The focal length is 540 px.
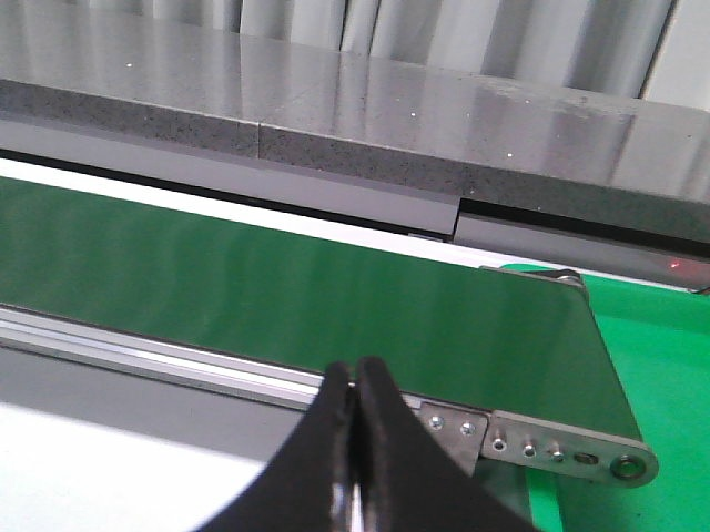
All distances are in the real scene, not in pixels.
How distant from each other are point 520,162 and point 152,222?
36.0 cm

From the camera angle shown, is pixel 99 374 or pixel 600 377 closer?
pixel 600 377

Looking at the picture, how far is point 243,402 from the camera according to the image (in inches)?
13.40

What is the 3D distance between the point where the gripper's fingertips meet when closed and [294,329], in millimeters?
193

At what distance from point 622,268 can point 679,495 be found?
29.5 cm

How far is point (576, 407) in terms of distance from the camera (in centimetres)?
27.7

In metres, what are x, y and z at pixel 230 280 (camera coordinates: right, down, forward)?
(-0.076, 0.017, 0.342)

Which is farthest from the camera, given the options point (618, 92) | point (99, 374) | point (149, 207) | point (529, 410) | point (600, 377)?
point (618, 92)

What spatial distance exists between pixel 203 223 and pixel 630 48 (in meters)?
0.93

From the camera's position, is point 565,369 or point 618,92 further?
point 618,92

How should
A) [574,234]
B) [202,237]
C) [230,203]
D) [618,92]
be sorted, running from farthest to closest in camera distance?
[618,92]
[230,203]
[574,234]
[202,237]

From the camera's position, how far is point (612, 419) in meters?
0.27

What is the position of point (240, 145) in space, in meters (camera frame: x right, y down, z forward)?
(-0.115, -0.112, 0.568)

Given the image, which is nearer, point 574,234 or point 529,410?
point 529,410

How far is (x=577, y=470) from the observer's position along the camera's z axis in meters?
0.27

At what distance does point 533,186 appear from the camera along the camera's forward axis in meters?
0.53

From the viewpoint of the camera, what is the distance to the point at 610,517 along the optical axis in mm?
300

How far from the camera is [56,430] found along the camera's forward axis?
30.7 centimetres

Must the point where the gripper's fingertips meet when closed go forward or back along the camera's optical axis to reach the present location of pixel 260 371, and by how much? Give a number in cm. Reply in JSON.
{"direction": "forward", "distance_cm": 16.1}

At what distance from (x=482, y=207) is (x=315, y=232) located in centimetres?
17.6

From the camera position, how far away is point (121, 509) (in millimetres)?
271

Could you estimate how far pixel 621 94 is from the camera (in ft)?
3.42

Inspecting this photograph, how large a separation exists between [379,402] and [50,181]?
61.0 cm

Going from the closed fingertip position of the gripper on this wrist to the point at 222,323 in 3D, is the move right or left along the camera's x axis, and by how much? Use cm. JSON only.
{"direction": "left", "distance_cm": 7.4}

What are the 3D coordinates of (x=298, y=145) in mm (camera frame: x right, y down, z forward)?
(-54, -110, 557)

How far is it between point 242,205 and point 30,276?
30.2 centimetres

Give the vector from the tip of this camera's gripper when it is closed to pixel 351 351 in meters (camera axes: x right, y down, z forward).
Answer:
(-0.003, 0.022, 0.179)
